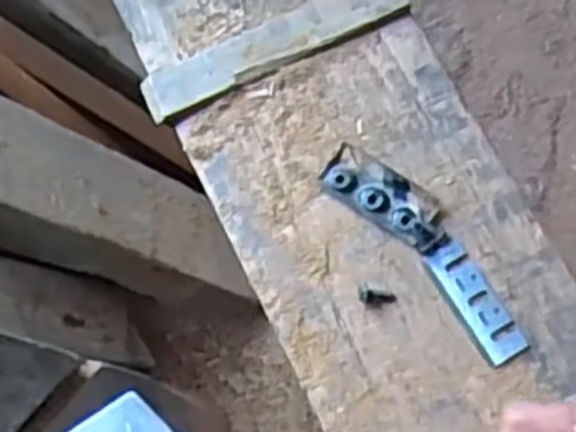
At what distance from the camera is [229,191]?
0.62 meters

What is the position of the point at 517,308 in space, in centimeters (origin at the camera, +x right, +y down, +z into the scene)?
(14.6, 5.9, 57.9)

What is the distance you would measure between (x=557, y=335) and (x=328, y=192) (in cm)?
17.4

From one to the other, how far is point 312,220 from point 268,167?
0.165 feet

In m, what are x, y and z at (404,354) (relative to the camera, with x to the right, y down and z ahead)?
(0.073, 0.087, 0.579)

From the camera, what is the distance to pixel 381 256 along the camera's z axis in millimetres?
598

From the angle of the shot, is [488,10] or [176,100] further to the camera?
[488,10]

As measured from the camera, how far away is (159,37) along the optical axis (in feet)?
2.19

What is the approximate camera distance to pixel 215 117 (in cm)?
64.2

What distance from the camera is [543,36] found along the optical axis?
1.24 meters

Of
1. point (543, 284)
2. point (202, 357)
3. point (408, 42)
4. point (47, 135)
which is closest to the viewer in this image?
point (543, 284)

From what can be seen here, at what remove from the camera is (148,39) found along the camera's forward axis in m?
0.67

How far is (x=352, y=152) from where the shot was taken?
0.62 m

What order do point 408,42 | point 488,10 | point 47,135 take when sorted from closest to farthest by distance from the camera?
point 408,42 < point 47,135 < point 488,10

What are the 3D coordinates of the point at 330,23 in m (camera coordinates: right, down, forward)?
(0.030, -0.137, 0.650)

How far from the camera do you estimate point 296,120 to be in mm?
635

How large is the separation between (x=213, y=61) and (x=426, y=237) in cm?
19.7

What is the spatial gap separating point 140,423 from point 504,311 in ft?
0.89

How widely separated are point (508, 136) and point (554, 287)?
68.6 cm

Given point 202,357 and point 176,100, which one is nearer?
point 176,100

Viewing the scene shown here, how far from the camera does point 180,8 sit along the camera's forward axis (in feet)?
2.20

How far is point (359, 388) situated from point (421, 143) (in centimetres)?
17.0

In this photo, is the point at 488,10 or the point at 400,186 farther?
the point at 488,10
